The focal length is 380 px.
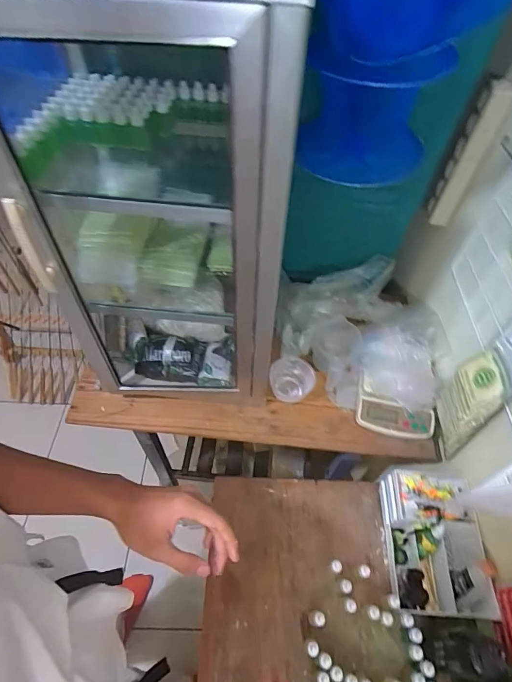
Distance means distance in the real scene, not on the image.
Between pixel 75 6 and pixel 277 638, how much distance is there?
2.870 ft

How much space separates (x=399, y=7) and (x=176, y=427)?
0.731 m

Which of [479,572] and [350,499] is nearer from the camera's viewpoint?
[479,572]

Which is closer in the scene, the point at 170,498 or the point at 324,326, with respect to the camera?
the point at 170,498

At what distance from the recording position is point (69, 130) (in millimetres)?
548

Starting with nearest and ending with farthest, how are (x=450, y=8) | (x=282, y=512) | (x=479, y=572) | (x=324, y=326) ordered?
(x=450, y=8) → (x=479, y=572) → (x=282, y=512) → (x=324, y=326)

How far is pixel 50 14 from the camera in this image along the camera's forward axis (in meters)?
0.297

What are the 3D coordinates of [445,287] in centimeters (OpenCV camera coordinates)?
(42.8, -12.0, 85.4)

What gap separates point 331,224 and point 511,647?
0.808 m

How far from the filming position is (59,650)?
0.415m

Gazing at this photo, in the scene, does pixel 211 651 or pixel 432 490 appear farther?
pixel 432 490

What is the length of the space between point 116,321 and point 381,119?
1.926 feet

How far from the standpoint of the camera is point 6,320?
1622mm

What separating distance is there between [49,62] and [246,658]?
97.4 centimetres

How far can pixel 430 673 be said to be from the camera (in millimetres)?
609

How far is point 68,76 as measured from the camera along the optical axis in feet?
1.886

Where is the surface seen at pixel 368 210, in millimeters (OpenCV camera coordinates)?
(243, -281, 815)

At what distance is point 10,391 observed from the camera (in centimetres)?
169.3

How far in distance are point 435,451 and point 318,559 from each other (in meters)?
0.324

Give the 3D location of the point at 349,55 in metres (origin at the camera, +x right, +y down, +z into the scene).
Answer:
(0.107, -0.327, 0.434)

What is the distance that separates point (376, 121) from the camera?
0.563 meters

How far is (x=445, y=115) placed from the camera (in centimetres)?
57.5

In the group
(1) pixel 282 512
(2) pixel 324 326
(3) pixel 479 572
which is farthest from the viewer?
(2) pixel 324 326
